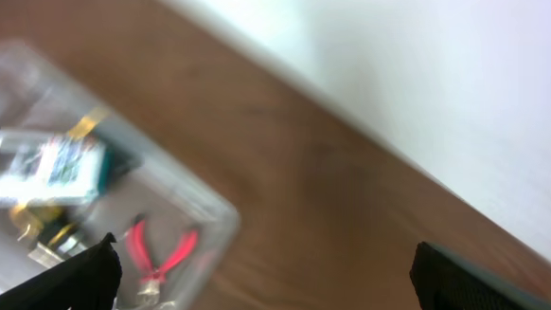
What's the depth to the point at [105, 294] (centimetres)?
8.5
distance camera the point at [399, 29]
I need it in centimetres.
35.9
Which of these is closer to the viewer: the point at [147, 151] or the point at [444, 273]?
point at [444, 273]
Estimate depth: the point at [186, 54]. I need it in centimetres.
48.5
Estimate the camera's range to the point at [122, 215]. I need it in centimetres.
39.5
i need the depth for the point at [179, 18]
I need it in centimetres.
49.8
